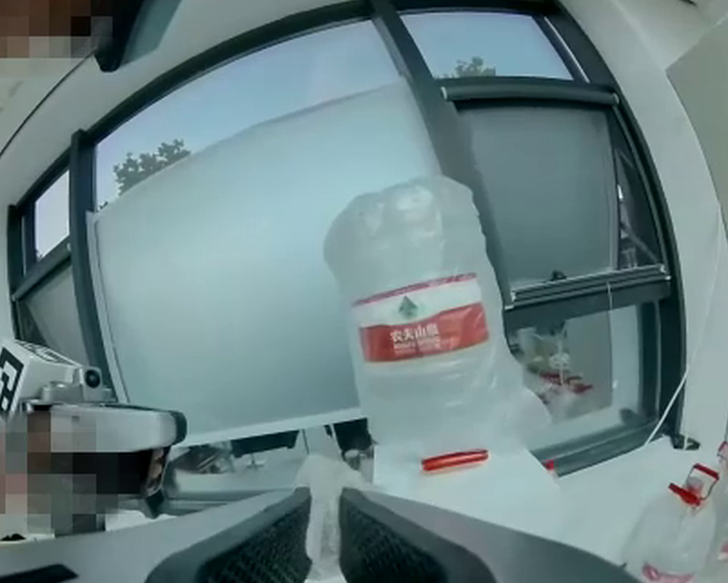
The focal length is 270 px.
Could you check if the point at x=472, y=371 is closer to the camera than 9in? no
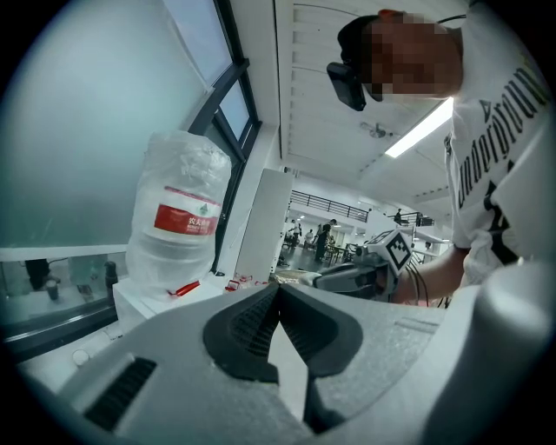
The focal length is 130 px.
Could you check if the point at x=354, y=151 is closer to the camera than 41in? no
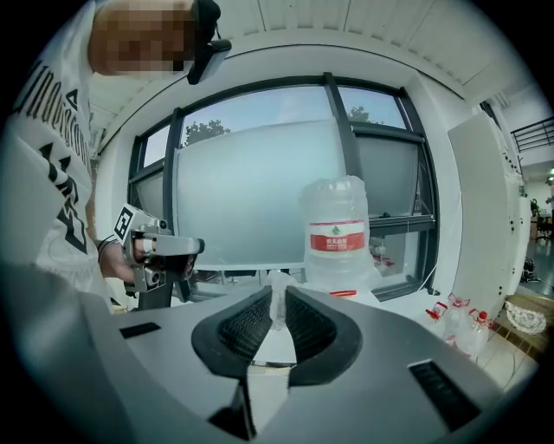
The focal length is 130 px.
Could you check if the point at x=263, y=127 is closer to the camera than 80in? yes
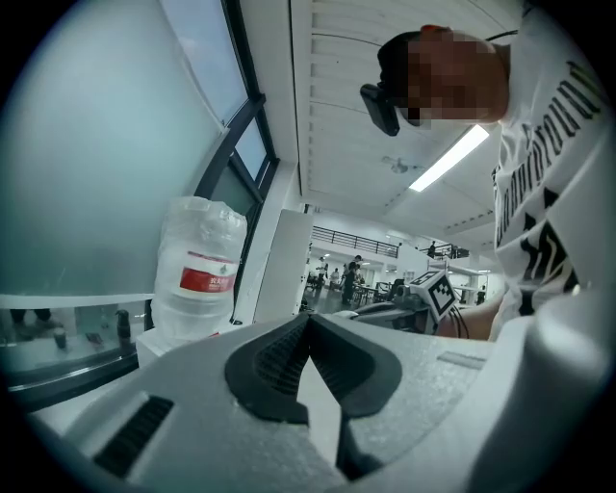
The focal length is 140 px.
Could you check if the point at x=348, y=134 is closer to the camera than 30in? no
